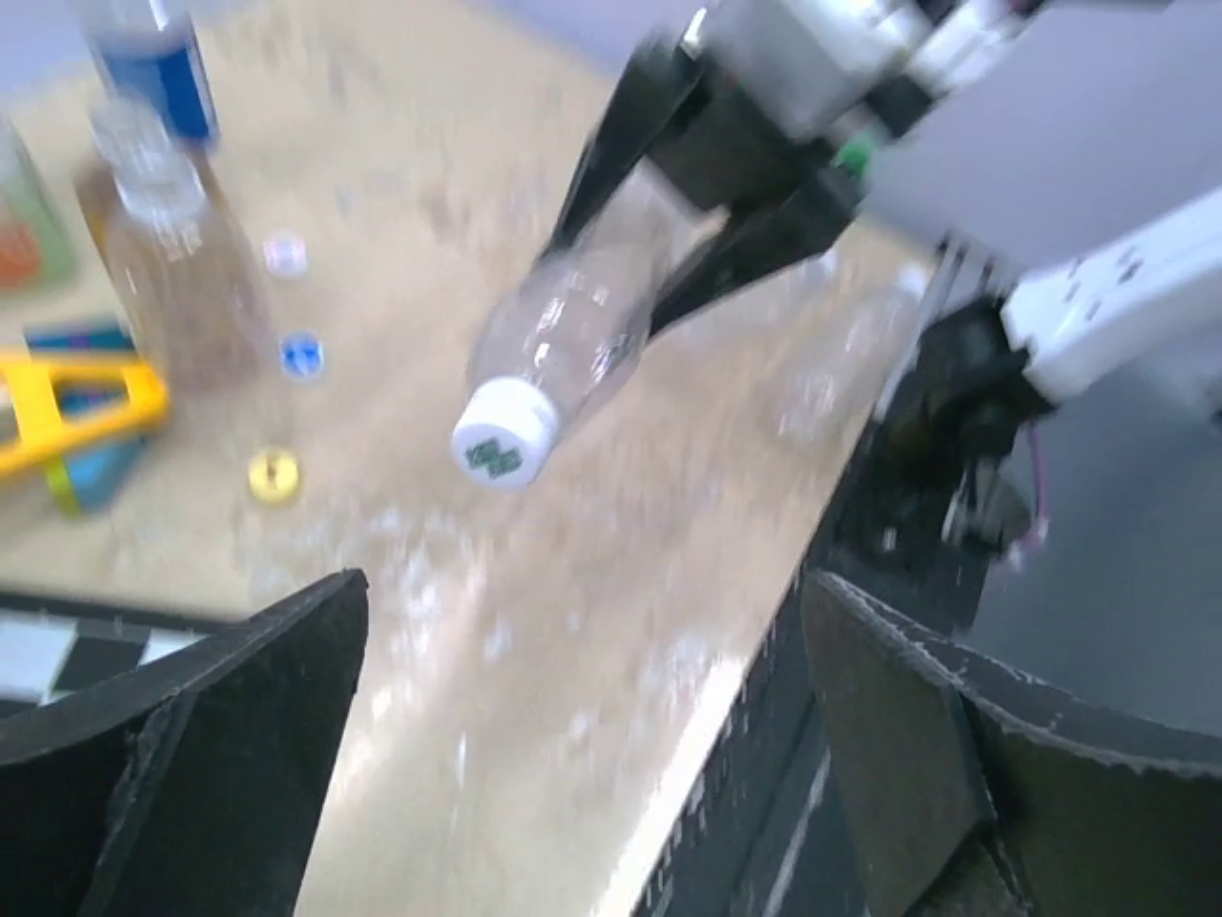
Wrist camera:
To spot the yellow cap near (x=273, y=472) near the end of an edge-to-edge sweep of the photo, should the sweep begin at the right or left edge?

Right

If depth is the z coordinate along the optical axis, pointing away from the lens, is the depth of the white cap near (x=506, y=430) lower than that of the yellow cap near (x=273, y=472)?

Yes

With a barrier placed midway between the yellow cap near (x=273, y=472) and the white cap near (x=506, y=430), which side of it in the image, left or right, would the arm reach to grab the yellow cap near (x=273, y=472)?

Left

